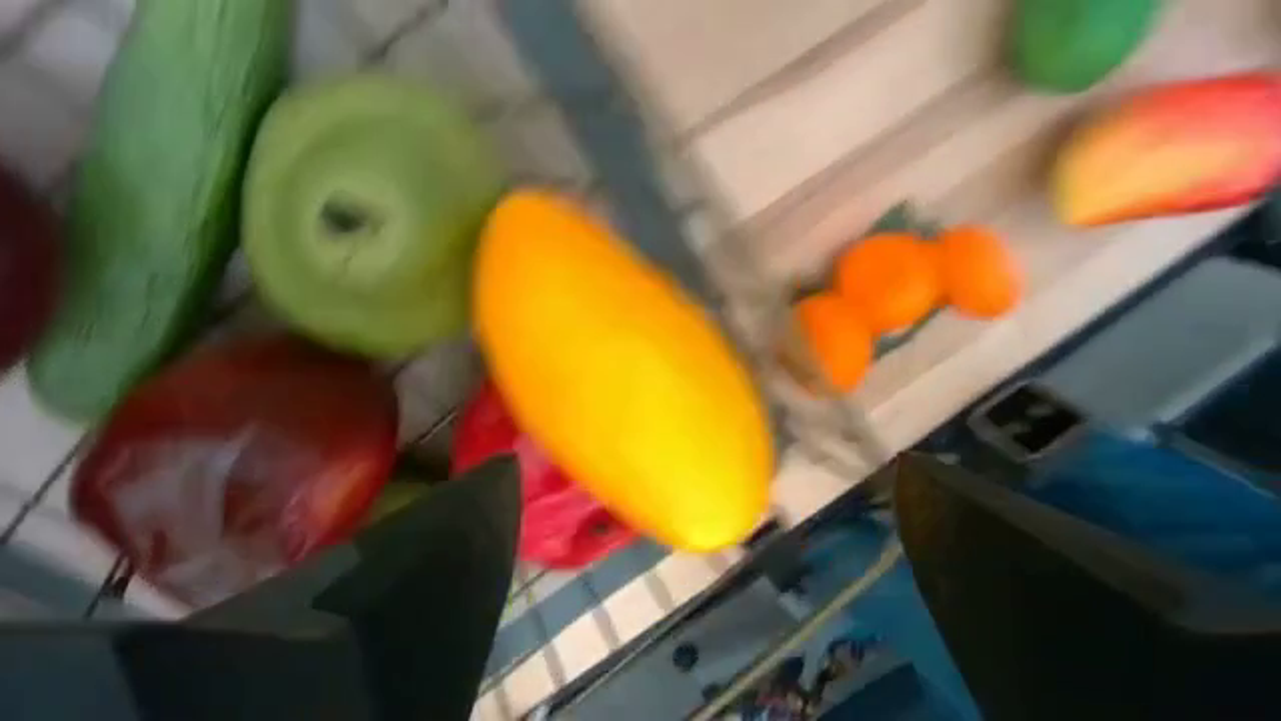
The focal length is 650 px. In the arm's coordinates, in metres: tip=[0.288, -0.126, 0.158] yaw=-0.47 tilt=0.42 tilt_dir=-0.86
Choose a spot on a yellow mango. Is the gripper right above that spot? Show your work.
Yellow mango: pixel (623, 371)
Spot straight below the gripper: (602, 347)
Gap right in the image: about 0.005 m
Gap up in the image: about -0.007 m
Image right, in the arm's axes = (cos(yaw), sin(yaw)) = (cos(-0.47), sin(-0.47)) = (0.892, -0.453)
Image up, in the arm's axes = (-sin(yaw), cos(yaw)) = (0.453, 0.892)
Move = gap right * image right + gap up * image up = 0.005 * (0.892, -0.453) + (-0.007) * (0.453, 0.892) = (0.001, -0.009) m
Goal = tip + move = (0.288, -0.126) + (0.001, -0.009) = (0.289, -0.135) m
Distance to move = sqrt(0.001^2 + (-0.009)^2) = 0.009 m
Lined up (within 0.02 m)? 0.009 < 0.02, so yes
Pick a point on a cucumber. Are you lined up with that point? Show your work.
Cucumber: pixel (149, 181)
Spot straight below the gripper: (602, 347)
Gap right in the image: about -0.097 m
Gap up in the image: about 0.032 m
Image right, in the arm's axes = (cos(yaw), sin(yaw)) = (cos(-0.47), sin(-0.47)) = (0.892, -0.453)
Image up, in the arm's axes = (-sin(yaw), cos(yaw)) = (0.453, 0.892)
Move = gap right * image right + gap up * image up = -0.097 * (0.892, -0.453) + 0.032 * (0.453, 0.892) = (-0.072, 0.072) m
Goal = tip + move = (0.288, -0.126) + (-0.072, 0.072) = (0.216, -0.054) m
Distance to move = sqrt((-0.072)^2 + 0.072^2) = 0.102 m
Lined up (within 0.02 m)? 0.102 >= 0.02, so no
